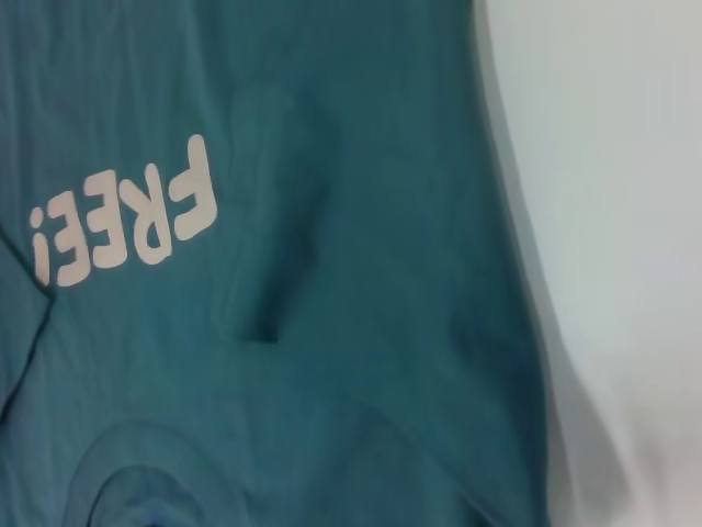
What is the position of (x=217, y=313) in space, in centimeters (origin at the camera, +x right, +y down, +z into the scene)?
(-6.9, 2.3, 32.7)

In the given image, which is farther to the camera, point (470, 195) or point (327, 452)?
point (327, 452)

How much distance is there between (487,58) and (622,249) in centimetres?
8.4

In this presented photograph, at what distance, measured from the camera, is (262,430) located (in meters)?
0.310

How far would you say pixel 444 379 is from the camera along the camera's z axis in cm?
25.2

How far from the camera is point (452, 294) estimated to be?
0.250 metres

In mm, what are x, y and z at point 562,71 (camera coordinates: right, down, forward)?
(69, -66, 227)

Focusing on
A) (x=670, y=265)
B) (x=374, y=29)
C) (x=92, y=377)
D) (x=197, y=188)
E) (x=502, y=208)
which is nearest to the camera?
(x=670, y=265)

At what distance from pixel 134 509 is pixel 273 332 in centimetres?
15.2

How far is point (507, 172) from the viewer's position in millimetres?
239

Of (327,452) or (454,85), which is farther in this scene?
(327,452)

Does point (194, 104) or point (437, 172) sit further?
point (194, 104)

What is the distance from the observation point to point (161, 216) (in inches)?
13.94

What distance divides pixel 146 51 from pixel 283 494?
24.1 centimetres

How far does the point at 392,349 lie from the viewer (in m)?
0.265

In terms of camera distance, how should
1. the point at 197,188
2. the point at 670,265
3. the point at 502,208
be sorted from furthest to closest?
the point at 197,188, the point at 502,208, the point at 670,265

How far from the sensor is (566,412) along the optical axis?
0.232 meters

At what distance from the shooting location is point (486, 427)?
0.798 ft

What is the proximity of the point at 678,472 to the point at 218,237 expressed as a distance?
219 mm

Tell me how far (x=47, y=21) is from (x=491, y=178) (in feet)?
1.079

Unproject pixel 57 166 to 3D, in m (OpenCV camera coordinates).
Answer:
(-0.185, -0.062, 0.414)

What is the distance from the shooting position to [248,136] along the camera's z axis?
12.29 inches

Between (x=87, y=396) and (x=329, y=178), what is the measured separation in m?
0.222
